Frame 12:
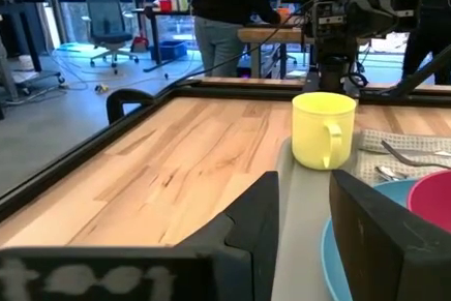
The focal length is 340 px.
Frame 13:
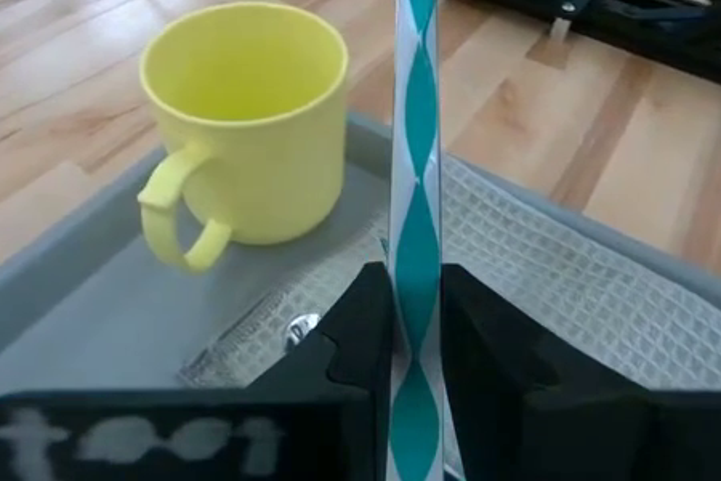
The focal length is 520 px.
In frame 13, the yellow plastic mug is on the left.
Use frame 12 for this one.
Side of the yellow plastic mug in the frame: right.
